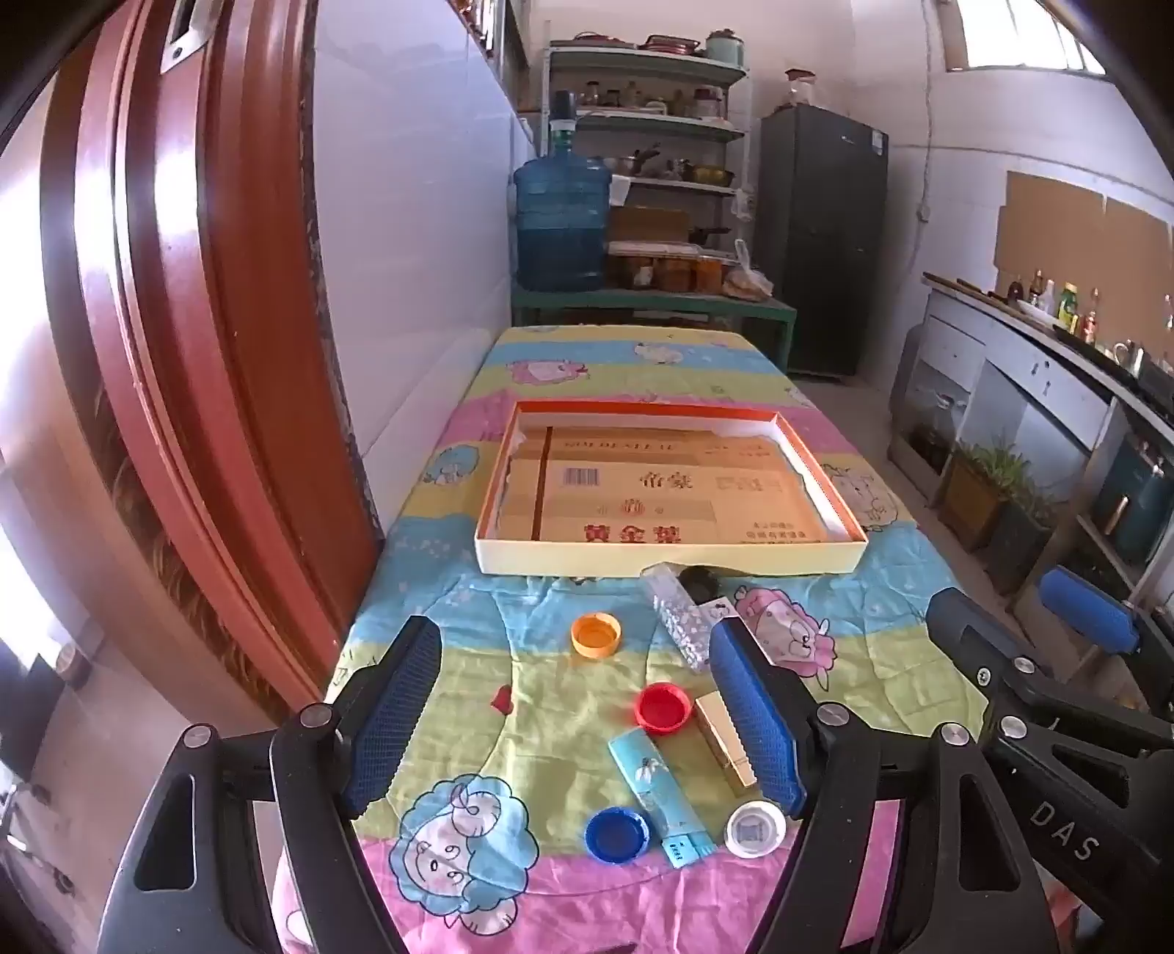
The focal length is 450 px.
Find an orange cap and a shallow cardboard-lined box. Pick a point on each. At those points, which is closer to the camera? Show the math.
Orange cap: pixel (596, 635), depth ~ 27.9 cm
Shallow cardboard-lined box: pixel (665, 563), depth ~ 31.4 cm
Comparison: 27.9 < 31.4
Closer: orange cap
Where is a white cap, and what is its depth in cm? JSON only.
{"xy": [754, 828], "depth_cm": 17.4}
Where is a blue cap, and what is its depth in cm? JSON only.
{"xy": [617, 835], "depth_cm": 17.8}
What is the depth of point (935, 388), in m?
1.261
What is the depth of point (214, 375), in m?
0.167
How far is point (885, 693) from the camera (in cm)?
23.5
